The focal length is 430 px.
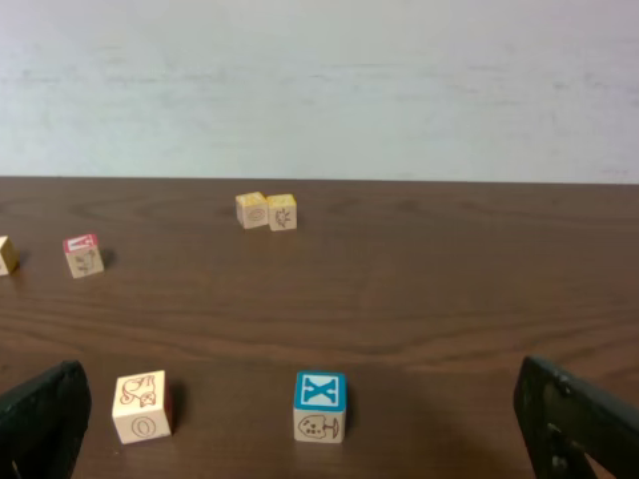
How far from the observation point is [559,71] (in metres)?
0.524

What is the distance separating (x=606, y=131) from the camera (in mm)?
558

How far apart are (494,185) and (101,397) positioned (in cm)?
53.0

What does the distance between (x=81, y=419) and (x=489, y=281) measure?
1.268 ft

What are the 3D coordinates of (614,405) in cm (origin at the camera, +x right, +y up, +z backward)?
(4.8, -2.7, -7.3)

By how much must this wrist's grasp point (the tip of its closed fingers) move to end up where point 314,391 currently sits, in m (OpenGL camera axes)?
(0.003, -0.058, -0.169)

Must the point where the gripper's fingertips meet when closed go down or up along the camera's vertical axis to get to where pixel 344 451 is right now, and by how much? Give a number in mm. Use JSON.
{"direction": "down", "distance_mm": 94}

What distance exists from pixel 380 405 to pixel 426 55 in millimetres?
408

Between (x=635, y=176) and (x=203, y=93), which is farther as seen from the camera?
(x=635, y=176)

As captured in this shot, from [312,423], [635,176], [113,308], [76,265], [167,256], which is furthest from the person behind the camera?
[635,176]

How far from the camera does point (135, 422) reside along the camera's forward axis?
25.3 centimetres

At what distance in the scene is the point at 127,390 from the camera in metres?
0.260

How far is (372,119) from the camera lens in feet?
1.833

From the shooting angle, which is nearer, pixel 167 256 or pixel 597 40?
pixel 167 256

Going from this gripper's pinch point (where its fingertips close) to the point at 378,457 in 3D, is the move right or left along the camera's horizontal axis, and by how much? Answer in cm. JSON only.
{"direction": "right", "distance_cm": 4.1}

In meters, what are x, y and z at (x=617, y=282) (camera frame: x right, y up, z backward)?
(0.276, -0.040, -0.416)

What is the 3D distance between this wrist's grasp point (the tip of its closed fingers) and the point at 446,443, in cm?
21.4

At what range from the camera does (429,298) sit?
0.391 meters

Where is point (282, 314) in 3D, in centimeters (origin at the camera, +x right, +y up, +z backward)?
(-3.2, -6.4, -36.9)

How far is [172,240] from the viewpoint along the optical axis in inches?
18.55

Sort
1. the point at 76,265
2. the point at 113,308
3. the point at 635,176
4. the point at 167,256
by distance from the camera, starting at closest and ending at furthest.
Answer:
the point at 113,308
the point at 76,265
the point at 167,256
the point at 635,176

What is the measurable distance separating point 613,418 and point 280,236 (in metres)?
0.423

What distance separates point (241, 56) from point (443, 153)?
288mm

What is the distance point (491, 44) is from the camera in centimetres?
51.0

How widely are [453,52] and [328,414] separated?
1.450ft

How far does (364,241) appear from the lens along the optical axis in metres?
0.474
